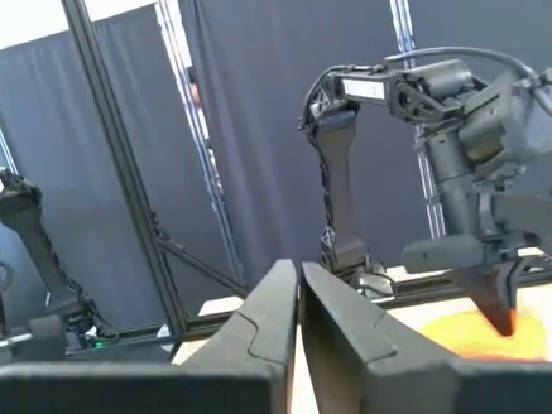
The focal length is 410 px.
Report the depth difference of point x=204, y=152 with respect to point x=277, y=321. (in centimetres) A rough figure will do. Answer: Point x=204, y=152 is farther from the camera than point x=277, y=321 by 174 cm.
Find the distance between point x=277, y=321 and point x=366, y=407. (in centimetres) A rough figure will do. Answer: A straight line from point x=277, y=321 to point x=366, y=407 would be 2 cm long.
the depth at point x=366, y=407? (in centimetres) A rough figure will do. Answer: The z-distance from the camera to point x=366, y=407 is 6 cm.
